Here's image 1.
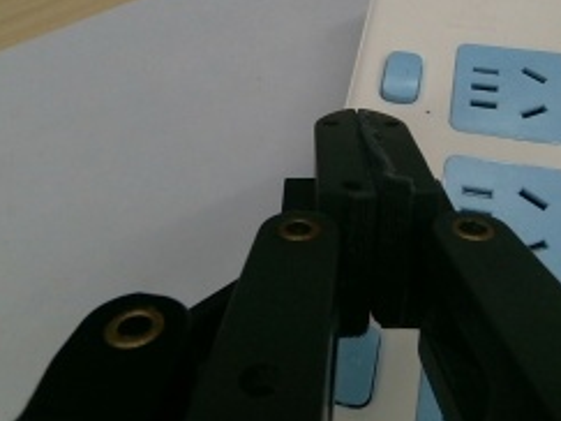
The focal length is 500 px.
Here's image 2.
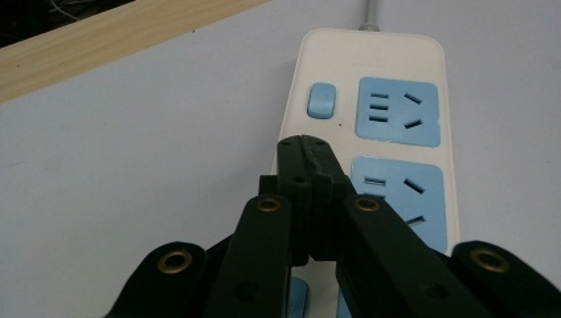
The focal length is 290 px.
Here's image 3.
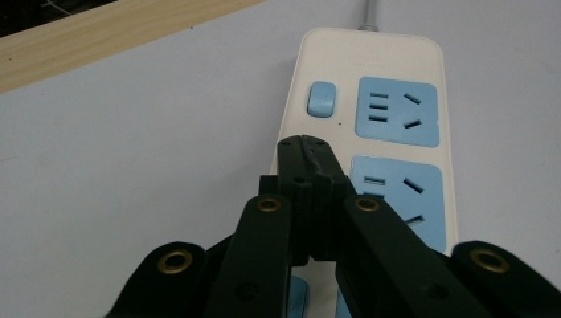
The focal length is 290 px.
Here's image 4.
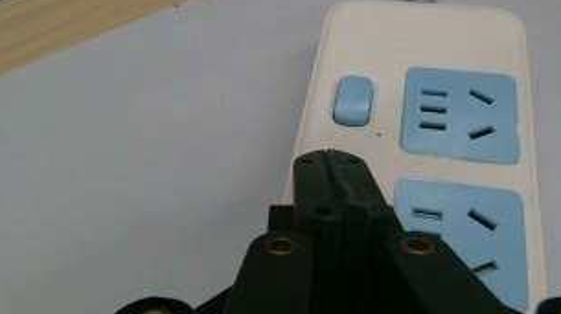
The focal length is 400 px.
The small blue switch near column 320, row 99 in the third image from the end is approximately 0.4 in in width.
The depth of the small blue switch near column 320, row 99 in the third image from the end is 5.1 in.
